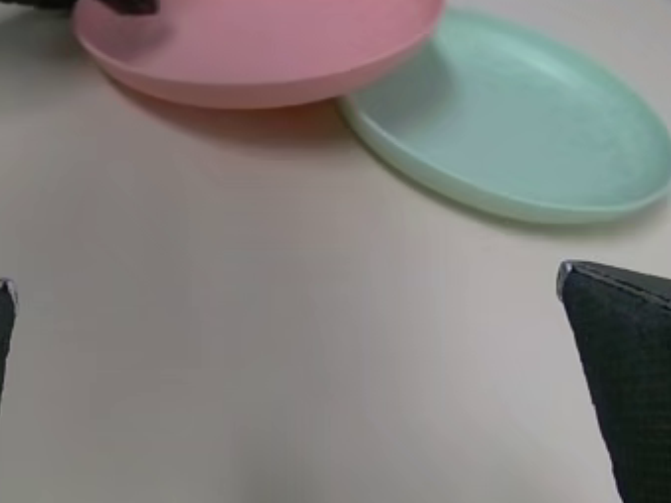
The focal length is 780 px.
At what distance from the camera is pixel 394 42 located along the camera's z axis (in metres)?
0.39

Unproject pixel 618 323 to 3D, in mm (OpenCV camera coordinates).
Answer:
(32, 8, 94)

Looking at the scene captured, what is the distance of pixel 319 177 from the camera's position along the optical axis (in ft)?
1.18

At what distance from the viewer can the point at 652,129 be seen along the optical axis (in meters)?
0.44

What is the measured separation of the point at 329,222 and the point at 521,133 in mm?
142

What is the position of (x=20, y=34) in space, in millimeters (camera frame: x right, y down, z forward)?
(-160, -111, 379)

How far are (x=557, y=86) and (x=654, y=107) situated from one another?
0.06m

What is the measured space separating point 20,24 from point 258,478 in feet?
0.91

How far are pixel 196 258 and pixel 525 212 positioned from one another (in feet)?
0.49

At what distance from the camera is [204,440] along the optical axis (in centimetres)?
24.3

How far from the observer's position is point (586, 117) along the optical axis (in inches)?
17.97

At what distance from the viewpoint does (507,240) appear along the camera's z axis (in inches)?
14.12

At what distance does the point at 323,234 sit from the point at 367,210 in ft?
0.09

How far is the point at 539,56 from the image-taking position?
486 millimetres

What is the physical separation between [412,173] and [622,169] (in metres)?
0.12

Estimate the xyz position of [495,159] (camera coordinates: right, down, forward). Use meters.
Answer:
(0.077, -0.045, 0.402)

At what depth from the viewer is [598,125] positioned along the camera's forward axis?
1.478ft

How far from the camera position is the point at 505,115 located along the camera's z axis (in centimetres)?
43.7
